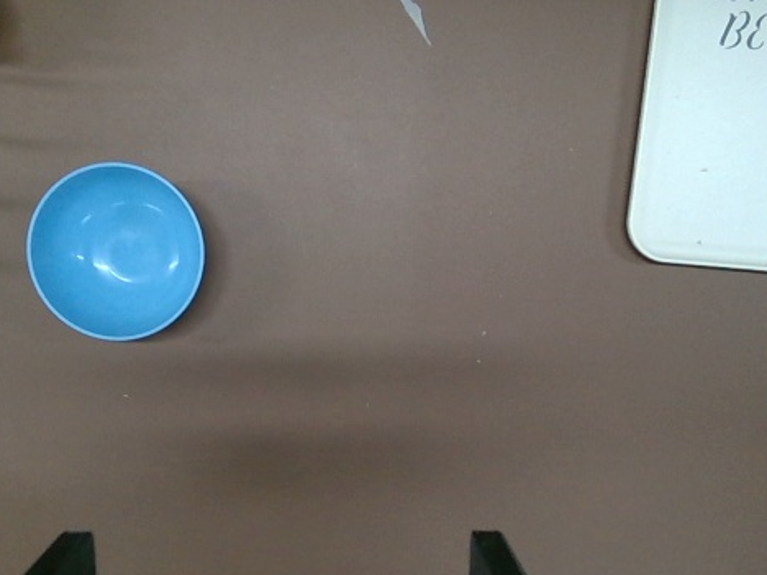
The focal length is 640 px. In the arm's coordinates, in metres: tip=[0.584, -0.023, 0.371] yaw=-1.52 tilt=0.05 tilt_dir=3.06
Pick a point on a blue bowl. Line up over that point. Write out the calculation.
Blue bowl: pixel (113, 233)
Spot straight below the gripper: (315, 319)
Offset right in the picture ≈ -0.161 m
Offset up in the picture ≈ 0.076 m
Picture right, in the arm's axes = (cos(yaw), sin(yaw)) = (cos(-1.52), sin(-1.52)) = (0.051, -0.999)
Picture up, in the arm's axes = (-sin(yaw), cos(yaw)) = (0.999, 0.051)
Move = offset right × picture right + offset up × picture up = -0.161 × (0.051, -0.999) + 0.076 × (0.999, 0.051) = (0.068, 0.165) m
Target = tip + move = (0.584, -0.023) + (0.068, 0.165) = (0.652, 0.142) m
Length of the move = √(0.068² + 0.165²) = 0.178 m
Lined up before moving (within 0.02 m)? 0.178 ≥ 0.02, so no
